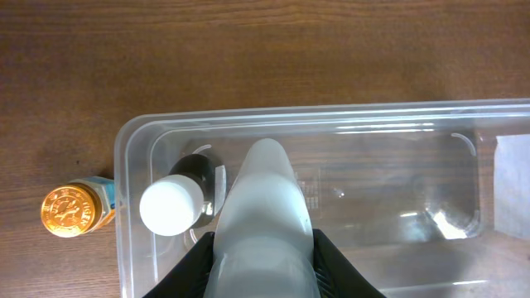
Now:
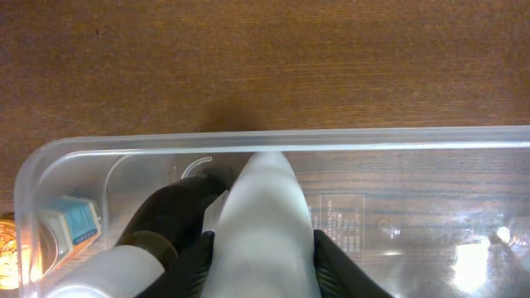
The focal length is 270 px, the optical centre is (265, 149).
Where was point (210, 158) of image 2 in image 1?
[210, 145]
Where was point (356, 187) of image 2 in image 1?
[313, 163]
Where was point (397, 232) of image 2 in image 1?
[343, 193]
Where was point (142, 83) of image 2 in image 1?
[158, 93]
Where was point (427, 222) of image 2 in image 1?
[362, 185]
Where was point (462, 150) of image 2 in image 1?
[381, 135]
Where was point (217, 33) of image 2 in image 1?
[213, 58]
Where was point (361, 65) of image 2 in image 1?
[312, 80]
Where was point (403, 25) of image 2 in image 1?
[338, 54]
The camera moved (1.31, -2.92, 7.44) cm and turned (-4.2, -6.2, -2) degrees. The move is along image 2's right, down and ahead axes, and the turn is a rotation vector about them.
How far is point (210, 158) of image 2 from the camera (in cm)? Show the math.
Same point in image 1: (210, 145)
Lens distortion: small
With the camera's turn undone = (210, 145) rotated by (4.2, 6.2, 2) degrees = (240, 124)
Disparity in y = 124 − 158 = -34 px
Pixels from centre = 124 − 149 = -25 px
Depth = (focal length × move down − pixels from centre × move ahead) / disparity = (270 × (-2.92) − (-25) × 7.44) / (-34) = (-788.4 − (-186)) / (-34) = -602.4 / (-34) = 17.7 cm
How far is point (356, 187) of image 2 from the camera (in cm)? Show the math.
Same point in image 1: (313, 163)
Lens distortion: small
With the camera's turn undone = (313, 163) rotated by (4.2, 6.2, 2) degrees = (344, 146)
Disparity in y = 146 − 187 = -41 px
Pixels from centre = 146 − 149 = -3 px
Depth = (focal length × move down − pixels from centre × move ahead) / disparity = (270 × (-2.92) − (-3) × 7.44) / (-41) = (-788.4 − (-22.32)) / (-41) = -766.08 / (-41) = 18.7 cm
